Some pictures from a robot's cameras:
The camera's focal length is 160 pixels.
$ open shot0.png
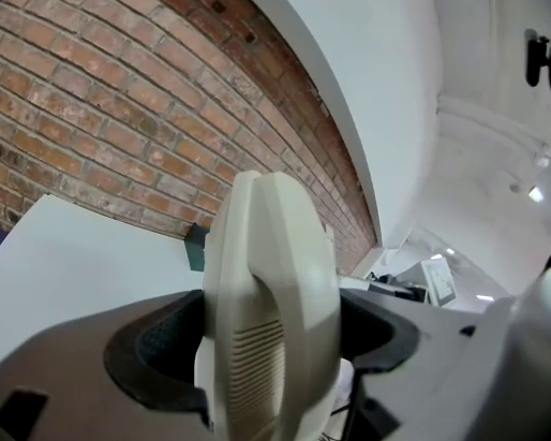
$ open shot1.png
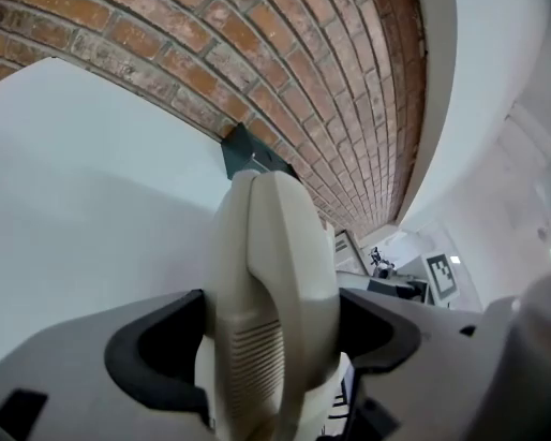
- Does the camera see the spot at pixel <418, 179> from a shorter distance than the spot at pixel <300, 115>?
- nope
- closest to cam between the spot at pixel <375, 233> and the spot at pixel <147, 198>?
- In the comparison between the spot at pixel <375, 233> and the spot at pixel <147, 198>, the closer to the camera is the spot at pixel <147, 198>.
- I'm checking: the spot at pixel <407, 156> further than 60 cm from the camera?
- yep
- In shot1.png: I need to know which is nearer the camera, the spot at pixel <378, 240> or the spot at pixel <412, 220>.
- Between the spot at pixel <378, 240> and the spot at pixel <412, 220>, the one that comes first in depth is the spot at pixel <412, 220>.
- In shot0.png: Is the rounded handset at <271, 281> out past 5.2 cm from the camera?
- yep
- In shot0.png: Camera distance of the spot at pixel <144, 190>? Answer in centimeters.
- The spot at pixel <144, 190> sits 36.2 cm from the camera.
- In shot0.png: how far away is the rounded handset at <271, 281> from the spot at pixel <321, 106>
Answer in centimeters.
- The actual distance between the spot at pixel <321, 106> and the rounded handset at <271, 281> is close to 67.7 cm.
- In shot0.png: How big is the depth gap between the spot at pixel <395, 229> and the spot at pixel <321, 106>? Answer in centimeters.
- The spot at pixel <395, 229> is more remote from the camera than the spot at pixel <321, 106> by 188.9 cm.
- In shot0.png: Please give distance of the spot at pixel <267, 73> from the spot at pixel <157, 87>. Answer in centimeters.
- The 3D distance between the spot at pixel <267, 73> and the spot at pixel <157, 87> comes to 30.2 cm.
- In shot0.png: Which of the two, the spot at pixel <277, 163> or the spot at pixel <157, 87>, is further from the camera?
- Ranking the spot at pixel <277, 163> and the spot at pixel <157, 87> by depth, the farther comes out as the spot at pixel <277, 163>.
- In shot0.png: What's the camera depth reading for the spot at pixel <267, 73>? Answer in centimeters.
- The camera is separated from the spot at pixel <267, 73> by 37.1 cm.
